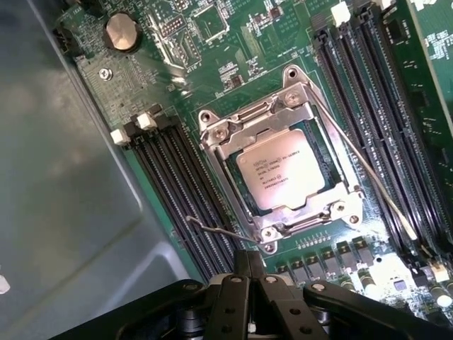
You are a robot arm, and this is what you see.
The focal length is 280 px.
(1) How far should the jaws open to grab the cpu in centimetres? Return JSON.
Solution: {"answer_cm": 4.3}
